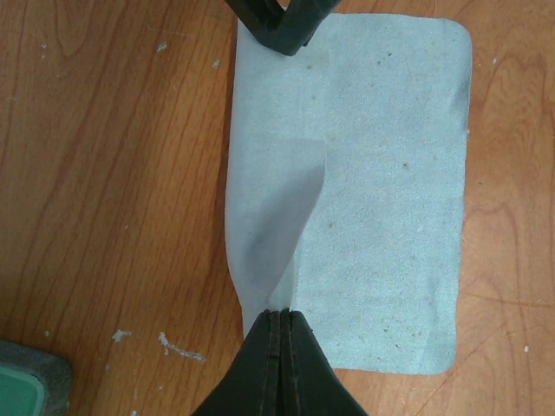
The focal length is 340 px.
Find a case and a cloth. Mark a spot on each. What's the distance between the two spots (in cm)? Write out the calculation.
Case: pixel (25, 386), depth ≈ 12.0 cm
Cloth: pixel (381, 173), depth ≈ 13.2 cm
Difference across the image ≈ 15.2 cm
Depth difference = 13.2 − 12.0 = 1.2 cm
Total distance = √(difference across the image² + depth difference²) = √(15.2² + 1.2²) = 15.2 cm
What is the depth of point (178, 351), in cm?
13.2
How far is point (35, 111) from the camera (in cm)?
13.5
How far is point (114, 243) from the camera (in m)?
0.134
